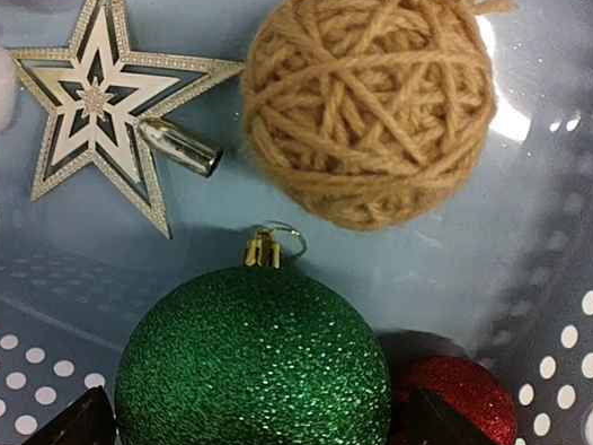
Which item is farther from the fingertips of the robot's gripper, the gold star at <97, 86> or the green glitter ball?
the gold star

right or left: where does the green glitter ball have to go to get to the basket at <515, 275>?
right

Going by the picture alone, is the gold star up or down from the basket at <515, 275>? One word.
up

camera-relative depth of the basket at <515, 275> versus the green glitter ball: closer or farther?
farther

